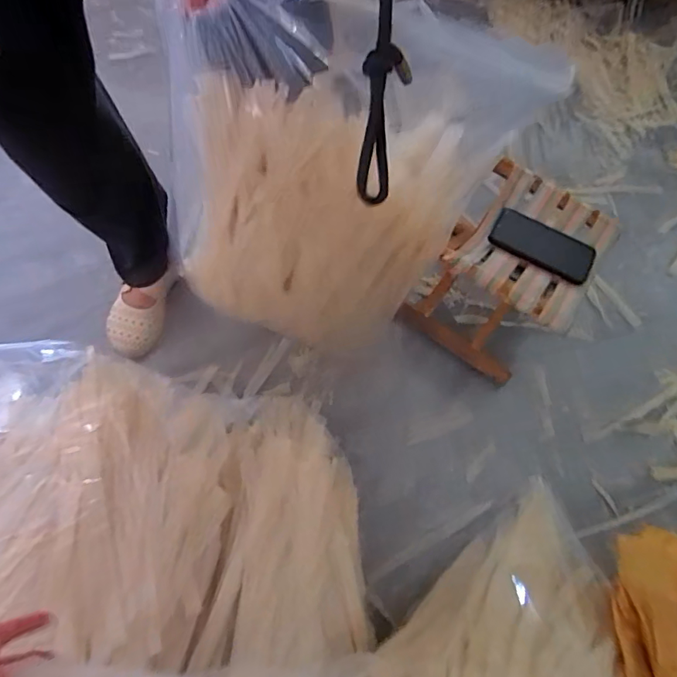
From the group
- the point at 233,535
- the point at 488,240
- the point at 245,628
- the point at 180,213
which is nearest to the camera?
the point at 245,628

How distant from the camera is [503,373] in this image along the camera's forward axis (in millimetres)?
841

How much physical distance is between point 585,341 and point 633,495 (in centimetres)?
28.4

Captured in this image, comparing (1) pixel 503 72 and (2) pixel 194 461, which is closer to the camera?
(2) pixel 194 461

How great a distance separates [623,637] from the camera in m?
0.586

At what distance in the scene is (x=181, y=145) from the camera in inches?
21.94

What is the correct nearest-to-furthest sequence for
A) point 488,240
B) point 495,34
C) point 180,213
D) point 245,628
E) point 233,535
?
point 245,628 < point 233,535 < point 180,213 < point 488,240 < point 495,34

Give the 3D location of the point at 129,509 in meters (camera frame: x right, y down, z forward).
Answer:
(-0.247, 0.202, 0.552)

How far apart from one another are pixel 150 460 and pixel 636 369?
84.7 cm

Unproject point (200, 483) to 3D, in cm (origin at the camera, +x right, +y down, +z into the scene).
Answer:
(-17.7, 18.6, 60.0)

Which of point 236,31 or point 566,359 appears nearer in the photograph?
point 236,31

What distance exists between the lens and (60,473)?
562 millimetres

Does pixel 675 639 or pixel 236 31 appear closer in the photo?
pixel 236 31

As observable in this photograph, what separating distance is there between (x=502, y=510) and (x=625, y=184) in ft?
2.718

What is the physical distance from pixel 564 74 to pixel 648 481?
1.158 metres

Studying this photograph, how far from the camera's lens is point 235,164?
516mm

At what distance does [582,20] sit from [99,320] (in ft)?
5.044

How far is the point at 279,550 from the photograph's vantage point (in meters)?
0.584

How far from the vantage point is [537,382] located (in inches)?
33.71

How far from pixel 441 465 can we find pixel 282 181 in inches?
20.80

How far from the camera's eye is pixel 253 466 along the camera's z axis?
0.638 meters

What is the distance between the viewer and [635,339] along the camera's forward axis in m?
0.904

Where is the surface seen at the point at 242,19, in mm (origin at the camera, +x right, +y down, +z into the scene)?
(-86, -286, 420)
